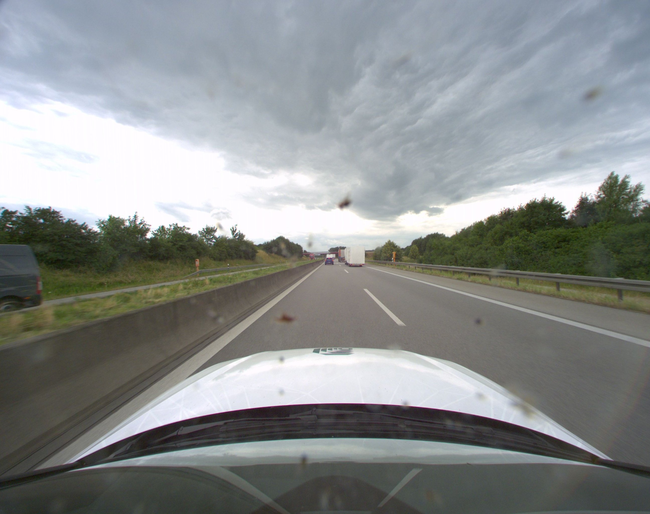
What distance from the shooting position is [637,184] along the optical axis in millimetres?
33885

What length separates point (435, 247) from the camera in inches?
2502

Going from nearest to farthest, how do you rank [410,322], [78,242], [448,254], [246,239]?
[410,322], [78,242], [448,254], [246,239]

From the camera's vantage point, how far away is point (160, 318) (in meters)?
3.72

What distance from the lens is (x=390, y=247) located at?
236 ft

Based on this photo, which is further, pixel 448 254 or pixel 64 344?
pixel 448 254

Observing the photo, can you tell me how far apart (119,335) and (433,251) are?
61.3 metres

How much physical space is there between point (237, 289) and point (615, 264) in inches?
1210

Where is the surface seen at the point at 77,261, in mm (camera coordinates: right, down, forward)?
(-10327, 238, 9947)

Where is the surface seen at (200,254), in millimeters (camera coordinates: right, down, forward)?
(-21612, -144, 40713)

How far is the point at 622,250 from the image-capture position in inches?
896

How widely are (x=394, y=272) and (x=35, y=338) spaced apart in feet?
73.3

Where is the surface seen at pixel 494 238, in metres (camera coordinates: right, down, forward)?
(32.55, -3.43, 48.02)

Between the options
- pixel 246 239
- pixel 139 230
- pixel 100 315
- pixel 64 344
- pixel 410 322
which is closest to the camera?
pixel 64 344

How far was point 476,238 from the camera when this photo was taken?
51293mm

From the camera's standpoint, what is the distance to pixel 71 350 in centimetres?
248

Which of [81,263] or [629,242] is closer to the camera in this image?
[81,263]

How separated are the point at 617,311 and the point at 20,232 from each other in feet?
108

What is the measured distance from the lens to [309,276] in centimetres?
1942

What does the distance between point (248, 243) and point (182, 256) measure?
97.5 feet

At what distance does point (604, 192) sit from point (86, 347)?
5513 cm

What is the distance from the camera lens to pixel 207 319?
4966mm

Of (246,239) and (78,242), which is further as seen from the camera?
(246,239)
